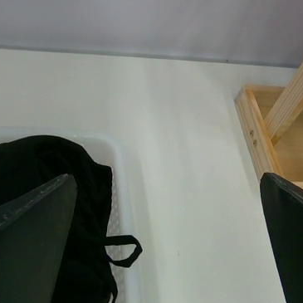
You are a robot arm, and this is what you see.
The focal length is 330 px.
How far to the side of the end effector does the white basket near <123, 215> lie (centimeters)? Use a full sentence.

To be in line with the white basket near <123, 215>, the fingertips should slide 5.0 cm left.

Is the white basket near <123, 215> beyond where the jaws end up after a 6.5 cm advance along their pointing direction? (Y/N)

Y.

